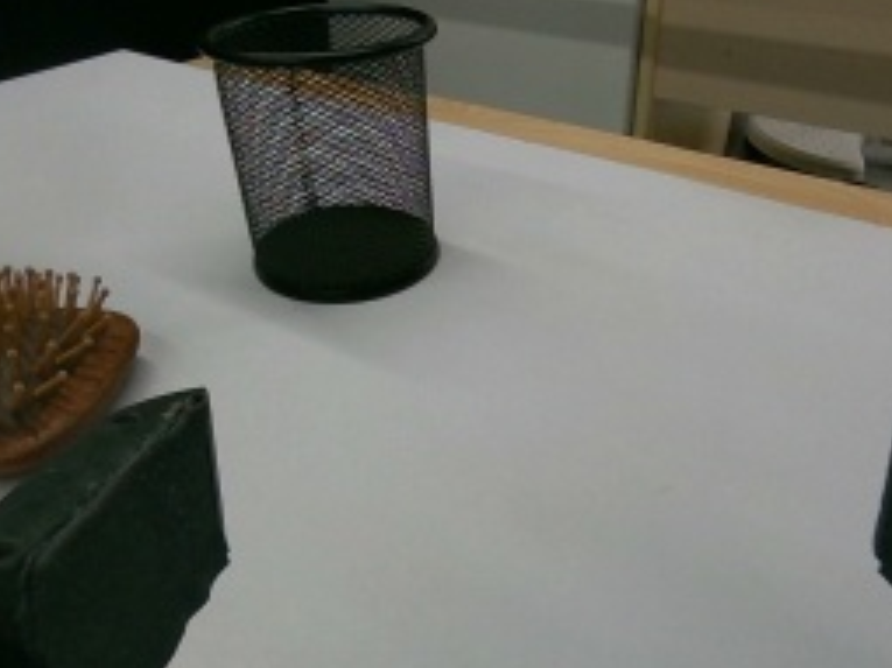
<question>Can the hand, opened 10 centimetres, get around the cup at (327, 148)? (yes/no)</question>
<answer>yes</answer>
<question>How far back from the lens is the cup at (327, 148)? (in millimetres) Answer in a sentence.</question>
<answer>The camera is separated from the cup at (327, 148) by 278 millimetres.</answer>
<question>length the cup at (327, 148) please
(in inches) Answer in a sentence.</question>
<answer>Physically, the cup at (327, 148) is about 5.0 inches in length.</answer>
